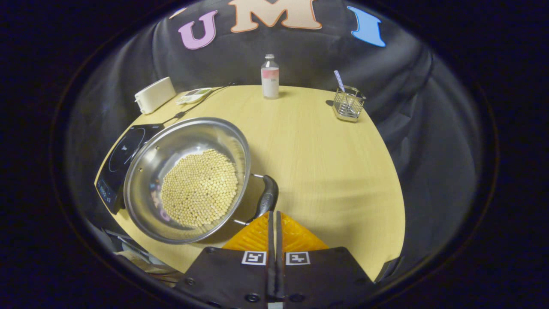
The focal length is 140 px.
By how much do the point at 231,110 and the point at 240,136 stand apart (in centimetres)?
28.1

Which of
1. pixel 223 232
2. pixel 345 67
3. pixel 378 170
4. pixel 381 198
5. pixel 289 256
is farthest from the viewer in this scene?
pixel 345 67

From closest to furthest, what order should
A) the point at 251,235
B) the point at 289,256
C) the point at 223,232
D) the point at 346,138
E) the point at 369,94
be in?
the point at 289,256 < the point at 251,235 < the point at 223,232 < the point at 346,138 < the point at 369,94

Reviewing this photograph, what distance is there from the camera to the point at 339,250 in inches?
2.43

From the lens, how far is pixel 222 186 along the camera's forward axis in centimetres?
23.9

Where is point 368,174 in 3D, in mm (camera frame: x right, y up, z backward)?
(210, -42, -257)

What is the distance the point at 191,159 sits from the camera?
11.00 inches

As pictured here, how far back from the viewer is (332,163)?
0.920 ft

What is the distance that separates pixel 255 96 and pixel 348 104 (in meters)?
0.35

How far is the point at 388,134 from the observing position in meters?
0.62

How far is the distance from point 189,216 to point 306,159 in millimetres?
268

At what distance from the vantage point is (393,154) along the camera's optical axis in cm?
65.6

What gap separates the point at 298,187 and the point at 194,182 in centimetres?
20.8

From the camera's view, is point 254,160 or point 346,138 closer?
point 254,160

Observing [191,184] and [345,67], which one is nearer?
[191,184]

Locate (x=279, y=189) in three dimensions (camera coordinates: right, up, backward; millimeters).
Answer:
(8, -64, -245)

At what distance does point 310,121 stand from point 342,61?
41.7 centimetres

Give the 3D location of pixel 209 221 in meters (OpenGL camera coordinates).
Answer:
(-0.112, -0.121, -0.191)

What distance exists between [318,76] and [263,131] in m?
0.46

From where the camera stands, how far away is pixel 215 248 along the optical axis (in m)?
0.07

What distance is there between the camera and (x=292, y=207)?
0.22m

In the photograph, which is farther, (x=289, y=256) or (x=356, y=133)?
(x=356, y=133)

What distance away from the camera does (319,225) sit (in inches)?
7.68
